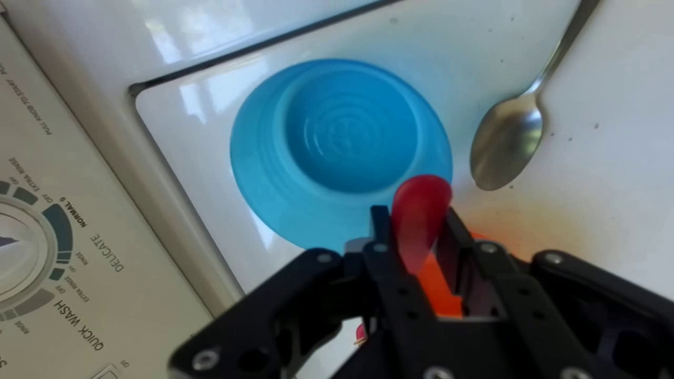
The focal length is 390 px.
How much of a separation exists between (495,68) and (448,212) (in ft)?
0.32

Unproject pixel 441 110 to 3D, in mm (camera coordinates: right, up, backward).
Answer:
(59, 47, -223)

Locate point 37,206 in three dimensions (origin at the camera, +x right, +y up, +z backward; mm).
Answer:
(-187, -9, -239)

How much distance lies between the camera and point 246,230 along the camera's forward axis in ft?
1.00

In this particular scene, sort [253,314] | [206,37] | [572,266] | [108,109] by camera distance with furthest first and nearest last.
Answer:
[108,109] > [206,37] > [572,266] > [253,314]

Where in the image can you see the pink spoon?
(421, 211)

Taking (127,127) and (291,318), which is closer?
(291,318)

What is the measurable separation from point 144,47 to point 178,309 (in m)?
0.20

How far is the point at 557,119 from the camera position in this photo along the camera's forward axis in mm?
213

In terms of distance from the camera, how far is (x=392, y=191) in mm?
250

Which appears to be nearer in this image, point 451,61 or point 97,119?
point 451,61

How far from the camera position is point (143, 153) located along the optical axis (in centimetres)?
28.2

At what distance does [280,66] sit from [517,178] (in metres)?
0.16

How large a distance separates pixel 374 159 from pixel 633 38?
0.14 metres

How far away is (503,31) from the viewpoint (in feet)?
0.64

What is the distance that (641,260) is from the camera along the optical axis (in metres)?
0.25

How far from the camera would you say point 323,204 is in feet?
0.83

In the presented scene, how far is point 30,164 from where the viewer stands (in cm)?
23.5
